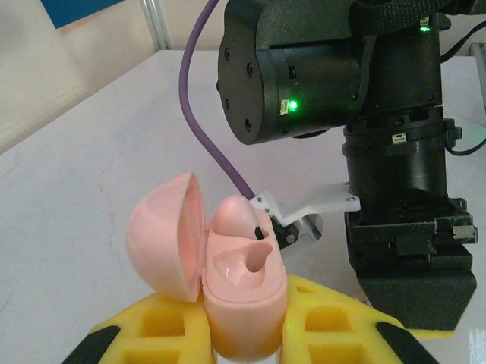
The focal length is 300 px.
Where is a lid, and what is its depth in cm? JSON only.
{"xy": [163, 236], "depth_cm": 6.3}
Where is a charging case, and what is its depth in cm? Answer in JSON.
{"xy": [243, 307], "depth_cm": 6.3}
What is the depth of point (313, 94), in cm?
13.6
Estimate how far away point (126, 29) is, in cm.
73.2
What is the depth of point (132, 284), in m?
0.28
